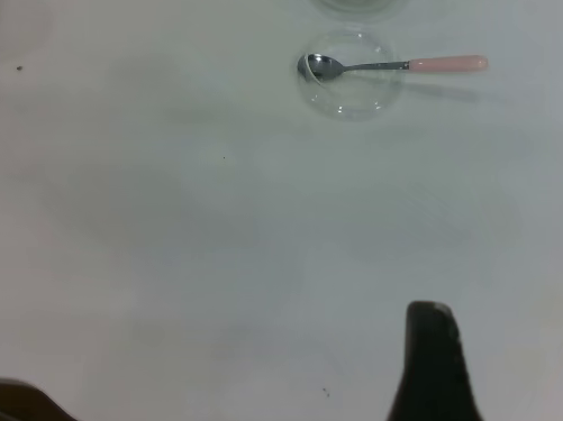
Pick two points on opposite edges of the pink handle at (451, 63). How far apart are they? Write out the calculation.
True size ≈ 6.1 cm
Edges: (409, 66), (487, 62)
Size in the image = √((487 - 409)² + (66 - 62)²) = 78 px
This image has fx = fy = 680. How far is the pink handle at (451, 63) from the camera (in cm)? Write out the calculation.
Depth = focal length · true size / size in the image = 680 · 6.1 / 78 = 53.2 cm
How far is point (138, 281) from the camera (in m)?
0.467
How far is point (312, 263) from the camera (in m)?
0.478
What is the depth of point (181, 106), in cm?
53.3
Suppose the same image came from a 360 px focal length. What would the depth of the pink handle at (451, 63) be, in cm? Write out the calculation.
Depth = focal length · true size / size in the image = 360 · 6.1 / 78 = 28.2 cm
